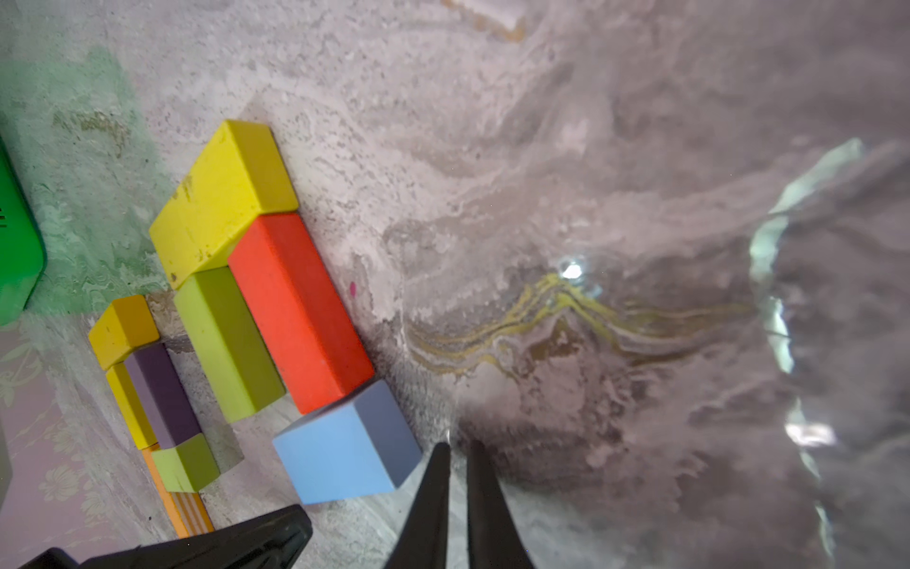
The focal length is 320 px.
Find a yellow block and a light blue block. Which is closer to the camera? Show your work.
Yellow block: at (124, 328), depth ≈ 19.6 cm
Light blue block: at (349, 451), depth ≈ 10.3 cm
Depths: 10.3 < 19.6
Closer: light blue block
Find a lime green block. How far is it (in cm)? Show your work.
Pixel: (216, 316)
Edges: (195, 273), (258, 410)
Size in the image = sqrt((258 - 195)^2 + (410 - 273)^2) = 151 px
True size ≈ 5.9 cm
Depth = focal length * true size / size in the image = 320 * 5.9 / 151 = 12.5 cm
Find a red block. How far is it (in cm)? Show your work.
Pixel: (276, 265)
Edges: (254, 221), (340, 399)
Size in the image = sqrt((340 - 254)^2 + (399 - 221)^2) = 198 px
True size ≈ 5.9 cm
Depth = focal length * true size / size in the image = 320 * 5.9 / 198 = 9.5 cm
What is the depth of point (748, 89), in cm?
5.1
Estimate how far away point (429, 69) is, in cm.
7.7
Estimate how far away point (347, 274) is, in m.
0.107
